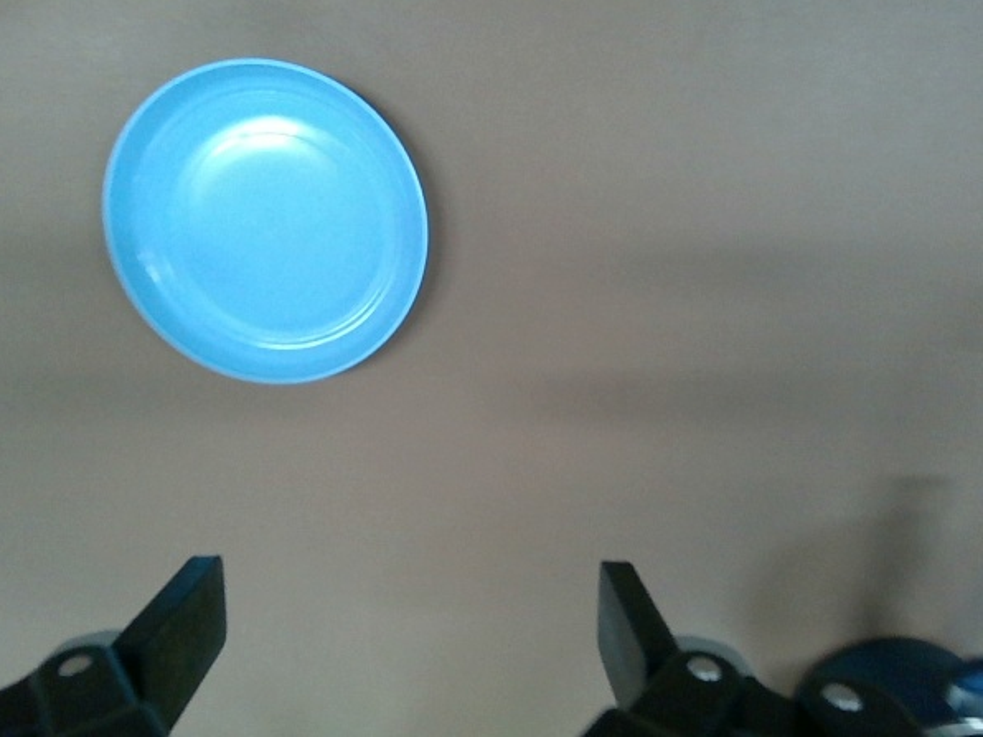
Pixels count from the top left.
Left of the end effector or right of it, where's the blue plate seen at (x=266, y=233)? Answer: Left
How deep is the blue plate relative to the fingertips, in the gripper's pointing direction? Answer: 26.5 cm
